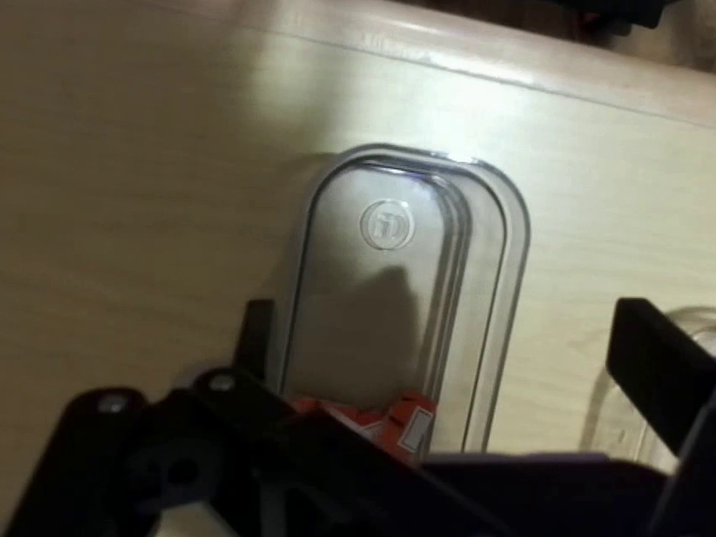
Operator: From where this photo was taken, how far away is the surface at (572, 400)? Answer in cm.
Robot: around 28.8 cm
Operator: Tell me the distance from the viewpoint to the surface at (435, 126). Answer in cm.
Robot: around 25.9 cm
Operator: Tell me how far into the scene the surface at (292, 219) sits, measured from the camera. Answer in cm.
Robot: around 25.7 cm
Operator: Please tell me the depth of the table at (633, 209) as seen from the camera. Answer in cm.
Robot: around 27.8 cm
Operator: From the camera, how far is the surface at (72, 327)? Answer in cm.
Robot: around 25.2 cm
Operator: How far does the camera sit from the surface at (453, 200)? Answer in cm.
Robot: around 26.5 cm
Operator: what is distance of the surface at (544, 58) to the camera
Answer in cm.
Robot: around 26.2 cm
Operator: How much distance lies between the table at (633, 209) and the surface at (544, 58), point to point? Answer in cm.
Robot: around 7.7 cm
